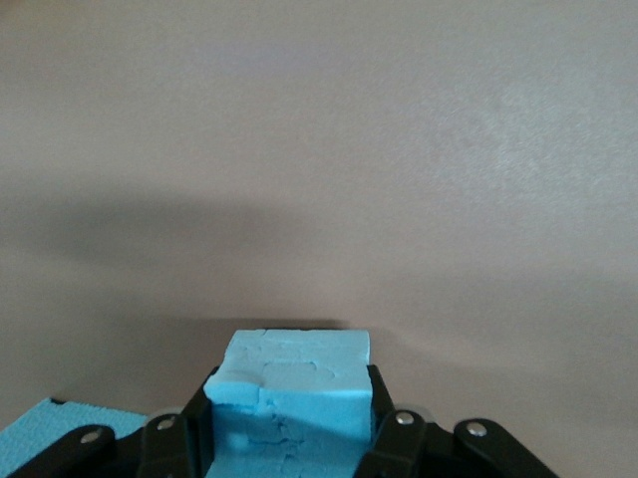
* **point (370, 113) depth (from camera):** 7.3 inches.
* **point (207, 80)–the light blue cube at pixel (293, 398) distance:** 5.9 inches.
* **distance between point (268, 207) and point (236, 32):** 3.3 inches.
* **Euclidean point (526, 294)–point (370, 113):** 4.8 inches.
* **the light blue cube at pixel (293, 398) camera depth:** 5.1 inches.
* **depth at point (289, 109):** 7.3 inches.
